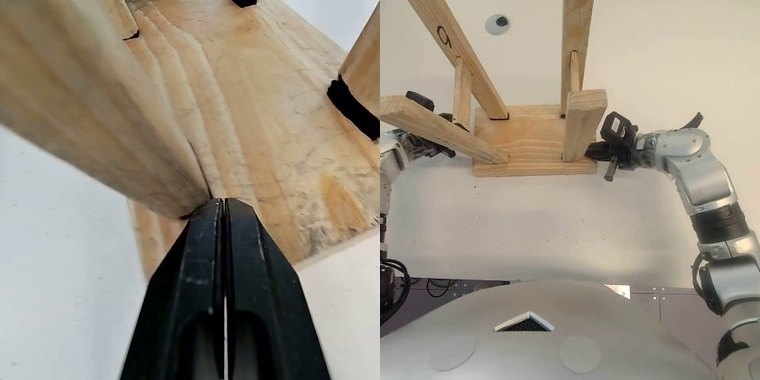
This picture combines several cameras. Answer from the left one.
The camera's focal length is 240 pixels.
depth excess of point (309, 116) over the leg @ (82, 104) = 6 cm
straight-line distance point (379, 107) to point (375, 235) = 6 cm
camera-nearest of point (269, 164) and point (171, 90) = point (269, 164)
depth of point (375, 235) = 9 cm
